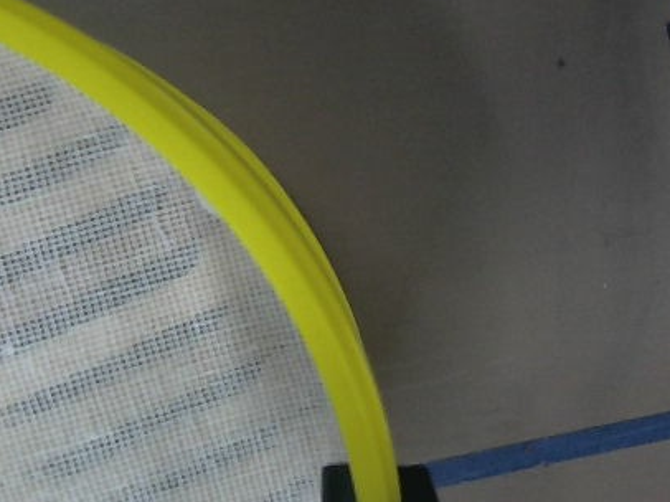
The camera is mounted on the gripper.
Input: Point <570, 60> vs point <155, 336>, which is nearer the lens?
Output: Point <155, 336>.
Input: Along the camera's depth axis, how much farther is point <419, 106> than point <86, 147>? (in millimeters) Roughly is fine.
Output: ~90mm.
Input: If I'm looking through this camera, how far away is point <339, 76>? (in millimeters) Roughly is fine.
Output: ~237mm.
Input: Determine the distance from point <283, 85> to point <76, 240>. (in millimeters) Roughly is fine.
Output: ~102mm.
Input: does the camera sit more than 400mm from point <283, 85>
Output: No.
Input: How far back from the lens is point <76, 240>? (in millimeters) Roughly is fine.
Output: ~155mm.
